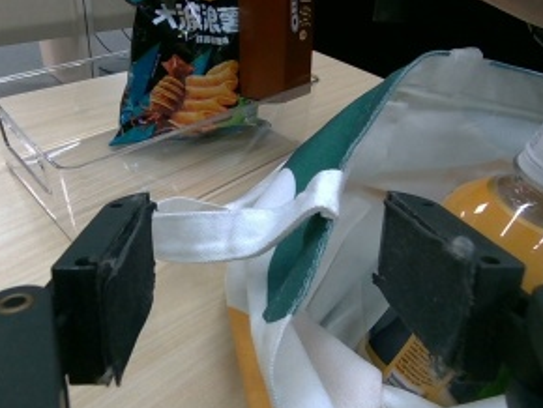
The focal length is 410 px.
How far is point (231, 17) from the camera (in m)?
0.345
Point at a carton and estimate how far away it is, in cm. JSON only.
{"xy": [274, 27], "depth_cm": 33.0}
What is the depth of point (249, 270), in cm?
19.8
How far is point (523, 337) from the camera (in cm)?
6.6
